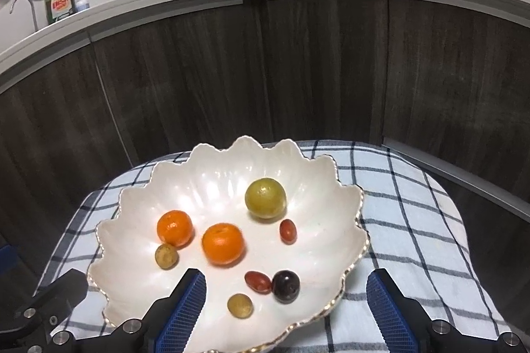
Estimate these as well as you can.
(1) In a left-to-right scan of the image, is the checked cloth near (405, 238) met after or before the midpoint?
Solution: after
(2) With col = int(2 * x / width), which index would the checked cloth near (405, 238) get, column 0 or column 1?
Solution: column 1
